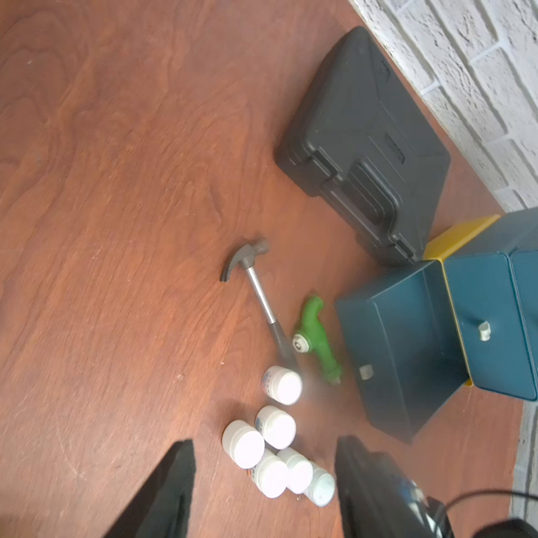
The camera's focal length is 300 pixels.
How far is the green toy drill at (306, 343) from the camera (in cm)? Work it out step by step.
True span ≈ 4.2 cm
Edge pixels: (295, 347), (327, 338)
Span in the image = sqrt((327 - 295)^2 + (347 - 338)^2) = 33 px
Distance = focal length * true span / span in the image = 300 * 4.2 / 33 = 38.2 cm
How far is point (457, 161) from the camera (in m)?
0.578
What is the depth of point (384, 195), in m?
0.375
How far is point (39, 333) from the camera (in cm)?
24.4
